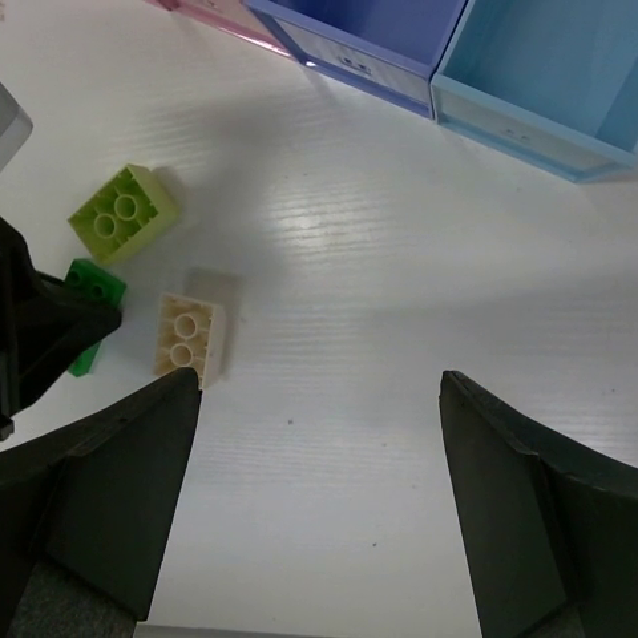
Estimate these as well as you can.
1. What is the projected distance from the fingertips to the cream lego at <189, 334> along the approach direction, in inches?
3.4 inches.
2. sideways offset the cream lego at <189, 334> vs gripper
Measure in inches.
Should be 2.9 inches to the left.
